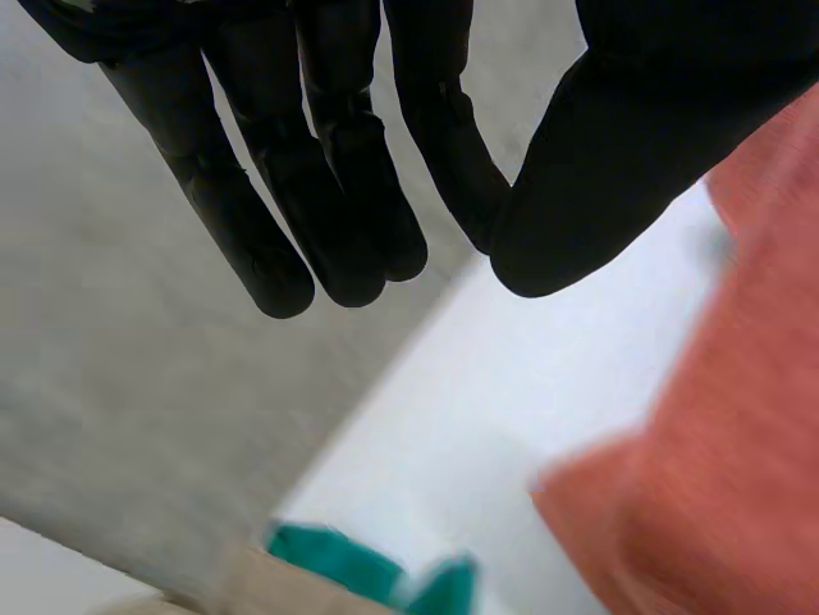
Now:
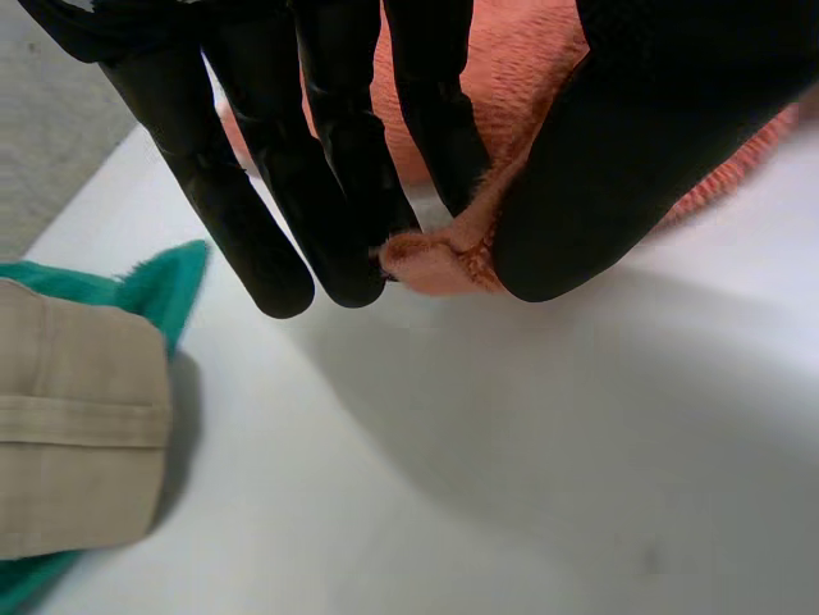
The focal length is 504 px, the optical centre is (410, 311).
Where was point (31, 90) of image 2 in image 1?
[310, 375]
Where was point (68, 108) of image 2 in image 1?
[330, 382]
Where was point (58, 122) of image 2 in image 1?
[323, 392]
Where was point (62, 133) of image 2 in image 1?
[324, 400]
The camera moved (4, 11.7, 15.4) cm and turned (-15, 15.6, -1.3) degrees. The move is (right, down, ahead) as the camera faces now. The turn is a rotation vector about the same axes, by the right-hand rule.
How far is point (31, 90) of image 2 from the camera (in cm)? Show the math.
Match in image 1: (310, 375)
Lens distortion: small
Corrected for the turn = (310, 375) rotated by (15, -15.6, 1.3) degrees = (154, 237)
Parallax in y = 237 - 90 = 147 px
Pixels from centre = 237 - 311 = -74 px
Depth = (focal length * move down - pixels from centre * move ahead) / parallax = (504 * 11.7 - (-74) * 15.4) / 147 = (5896.8 - (-1139.6)) / 147 = 7036.4 / 147 = 47.9 cm
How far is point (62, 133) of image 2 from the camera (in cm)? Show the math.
Match in image 1: (324, 400)
Lens distortion: small
Corrected for the turn = (324, 400) rotated by (15, -15.6, 1.3) degrees = (173, 264)
Parallax in y = 264 - 133 = 131 px
Pixels from centre = 264 - 311 = -47 px
Depth = (focal length * move down - pixels from centre * move ahead) / parallax = (504 * 11.7 - (-47) * 15.4) / 131 = (5896.8 - (-723.8)) / 131 = 6620.6 / 131 = 50.5 cm
